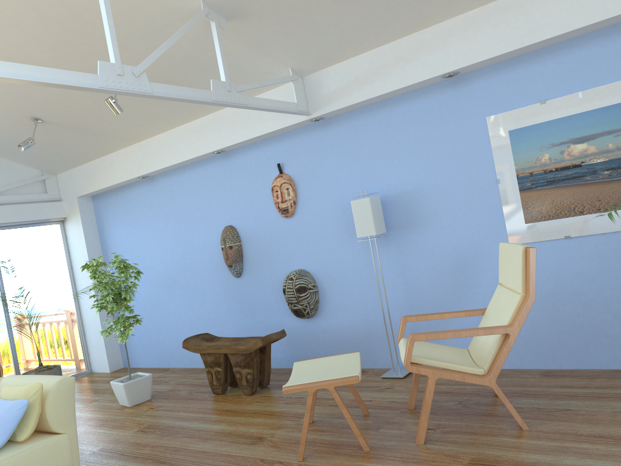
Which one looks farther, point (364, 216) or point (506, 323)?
point (364, 216)

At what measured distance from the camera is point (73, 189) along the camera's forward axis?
664cm

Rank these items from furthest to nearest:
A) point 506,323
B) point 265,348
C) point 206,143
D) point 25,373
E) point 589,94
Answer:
point 25,373, point 206,143, point 265,348, point 589,94, point 506,323

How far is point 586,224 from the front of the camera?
11.7 feet

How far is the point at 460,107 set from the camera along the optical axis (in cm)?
398

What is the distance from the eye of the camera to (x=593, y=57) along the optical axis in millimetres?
3452

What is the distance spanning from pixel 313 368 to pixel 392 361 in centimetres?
106

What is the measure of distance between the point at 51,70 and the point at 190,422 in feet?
8.86

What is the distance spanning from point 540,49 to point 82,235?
545cm

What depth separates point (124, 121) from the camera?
5.37m

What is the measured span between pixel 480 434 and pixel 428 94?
245 centimetres

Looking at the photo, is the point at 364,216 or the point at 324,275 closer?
the point at 364,216

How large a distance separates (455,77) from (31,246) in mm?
5282

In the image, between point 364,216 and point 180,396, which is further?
point 180,396

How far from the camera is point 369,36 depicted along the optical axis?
396 cm

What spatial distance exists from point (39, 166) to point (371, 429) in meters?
5.32

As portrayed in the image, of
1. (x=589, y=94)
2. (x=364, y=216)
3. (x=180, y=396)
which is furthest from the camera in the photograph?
(x=180, y=396)

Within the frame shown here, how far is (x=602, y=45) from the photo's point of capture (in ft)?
11.2

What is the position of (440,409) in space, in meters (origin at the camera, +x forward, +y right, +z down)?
(3.45, 0.83, 1.13)

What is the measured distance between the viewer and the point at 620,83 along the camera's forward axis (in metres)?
3.38

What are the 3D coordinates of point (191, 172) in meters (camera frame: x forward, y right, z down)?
(5.69, -1.25, -0.64)

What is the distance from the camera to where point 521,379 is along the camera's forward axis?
3.72 metres

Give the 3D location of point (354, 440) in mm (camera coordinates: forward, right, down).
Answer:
(3213, 263, 1237)
